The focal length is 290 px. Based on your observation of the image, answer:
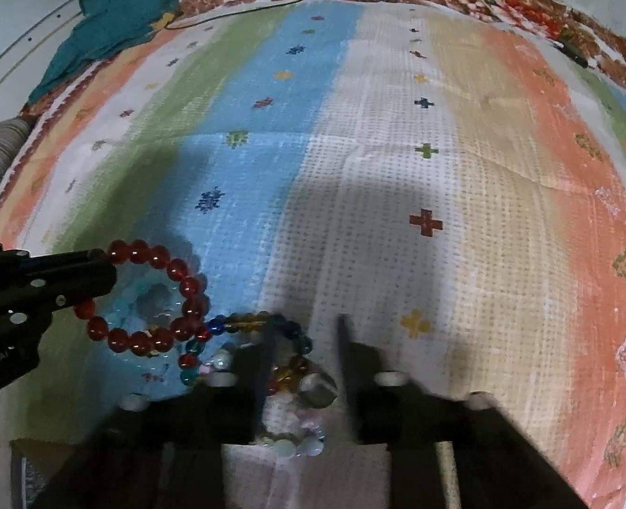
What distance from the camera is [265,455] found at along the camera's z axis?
0.384 feet

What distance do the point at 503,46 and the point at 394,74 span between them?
246 millimetres

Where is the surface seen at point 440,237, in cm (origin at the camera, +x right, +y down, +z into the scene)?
(7.2, -1.0, 15.3)

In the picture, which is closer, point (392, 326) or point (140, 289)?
point (392, 326)

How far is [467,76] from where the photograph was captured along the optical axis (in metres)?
0.23

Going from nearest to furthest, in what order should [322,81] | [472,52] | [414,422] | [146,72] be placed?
[414,422], [322,81], [472,52], [146,72]

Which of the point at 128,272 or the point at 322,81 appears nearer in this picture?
the point at 128,272

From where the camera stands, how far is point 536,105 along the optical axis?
0.678ft

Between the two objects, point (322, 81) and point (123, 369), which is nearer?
point (123, 369)

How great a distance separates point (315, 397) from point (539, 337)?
5.10 inches

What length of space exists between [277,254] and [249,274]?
2.0 cm

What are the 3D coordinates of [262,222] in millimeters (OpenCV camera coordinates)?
(-31, -19, 173)

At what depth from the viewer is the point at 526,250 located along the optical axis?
144 millimetres

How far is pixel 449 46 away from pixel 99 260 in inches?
16.35

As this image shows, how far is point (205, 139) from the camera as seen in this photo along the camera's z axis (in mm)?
220

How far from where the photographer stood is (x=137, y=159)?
0.22 metres

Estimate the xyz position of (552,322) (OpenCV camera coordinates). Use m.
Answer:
(0.142, 0.039, 0.124)

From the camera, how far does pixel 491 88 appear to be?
22.1 cm

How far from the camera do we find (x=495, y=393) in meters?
0.12

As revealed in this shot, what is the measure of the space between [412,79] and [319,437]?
0.956 ft

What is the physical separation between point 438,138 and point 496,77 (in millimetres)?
167

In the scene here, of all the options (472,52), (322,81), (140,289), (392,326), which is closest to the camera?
(392,326)

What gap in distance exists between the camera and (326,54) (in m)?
0.27
